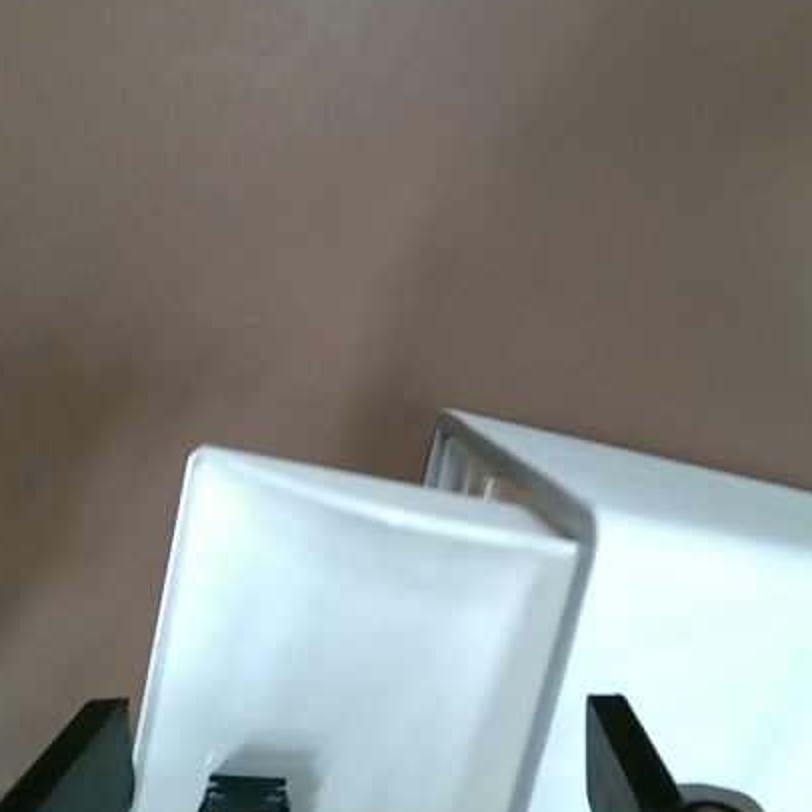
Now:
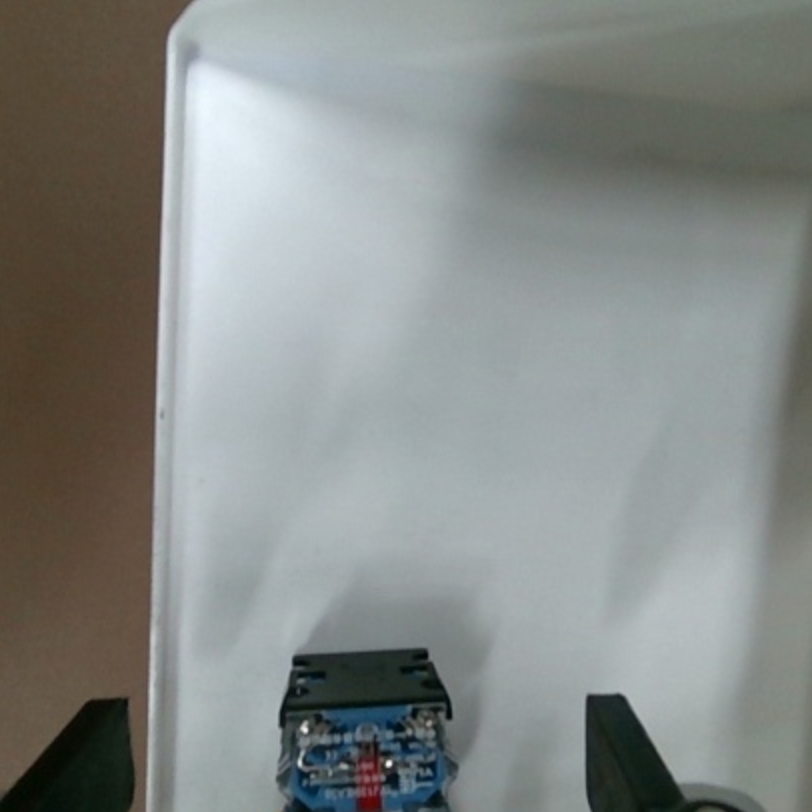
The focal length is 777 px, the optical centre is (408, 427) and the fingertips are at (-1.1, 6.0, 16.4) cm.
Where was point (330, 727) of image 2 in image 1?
out of view
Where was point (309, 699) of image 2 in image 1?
[214, 809]
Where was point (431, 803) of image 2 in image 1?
out of view
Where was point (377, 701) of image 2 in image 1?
out of view
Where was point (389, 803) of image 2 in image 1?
out of view
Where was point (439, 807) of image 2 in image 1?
out of view
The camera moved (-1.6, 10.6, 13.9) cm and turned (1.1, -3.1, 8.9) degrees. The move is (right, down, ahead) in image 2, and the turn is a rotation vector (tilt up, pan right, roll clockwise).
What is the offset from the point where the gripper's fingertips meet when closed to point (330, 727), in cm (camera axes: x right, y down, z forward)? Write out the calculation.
Same point in image 1: out of view, so can't triangulate
Estimated depth ≈ 16.0 cm
Right of the camera = (x - centre x) × depth / focal length = (330 - 408) × 16.0 / 777 = -1.6 cm
Down from the camera = (y - centre y) × depth / focal length = (727 - 427) × 16.0 / 777 = 6.2 cm
From the fingertips = (right, down, depth) - fingertips = (-1.6, 6.2, 16.0) - (-1.1, 6.0, 16.4) = (-0.5, 0.2, -0.4) cm
Between the fingers? yes
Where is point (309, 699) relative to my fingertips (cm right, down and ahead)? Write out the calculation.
Same point in image 1: (214, 809)
Lens distortion: small
Corrected for the turn = (214, 809) rotated by (-1.1, 3.1, -8.9) degrees = (318, 846)
Parallax in y = 846 - 699 = 147 px
Pixels from centre = 846 - 427 = 419 px
Depth = (focal length × move down - pixels from centre × move ahead) / parallax = (777 × 10.6 - 419 × 13.9) / 147 = (8236.2 - 5824.1) / 147 = 2412.1 / 147 = 16.4 cm
Right of the camera = (x - centre x) × depth / focal length = (309 - 408) × 16.4 / 777 = -2.1 cm
Down from the camera = (y - centre y) × depth / focal length = (699 - 427) × 16.4 / 777 = 5.7 cm
From the fingertips = (right, down, depth) - fingertips = (-2.1, 5.7, 16.4) - (-1.1, 6.0, 16.4) = (-1.0, -0.3, 0.0) cm
Between the fingers? yes
